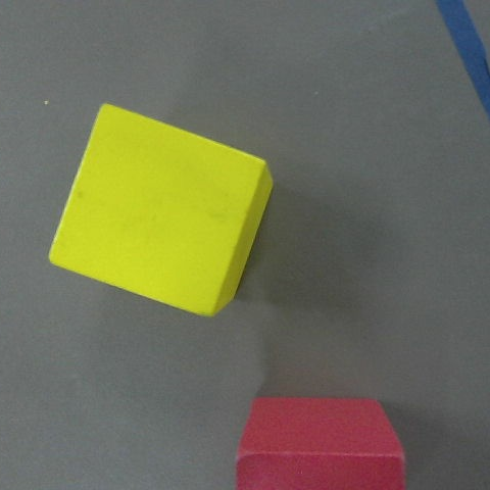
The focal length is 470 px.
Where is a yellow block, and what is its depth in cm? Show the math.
Location: (157, 224)
Edge pixels: (135, 293), (191, 133)
Size in pixels = sqrt((191 - 135)^2 + (293 - 133)^2) = 170 px
Physical size: about 5.0 cm
Distance from the camera = focal length * physical size / size in pixels = 470 * 5.0 / 170 = 13.8 cm
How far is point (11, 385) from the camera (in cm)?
18.9
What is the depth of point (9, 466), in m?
0.19
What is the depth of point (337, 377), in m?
0.19
